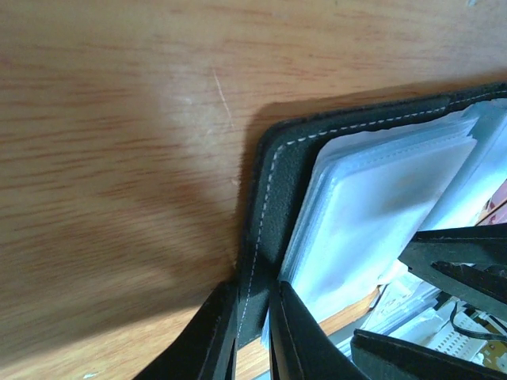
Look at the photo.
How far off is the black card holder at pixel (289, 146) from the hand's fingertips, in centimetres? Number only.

5.3

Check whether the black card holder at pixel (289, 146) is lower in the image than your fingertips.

no

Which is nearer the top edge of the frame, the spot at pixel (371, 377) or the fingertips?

the fingertips

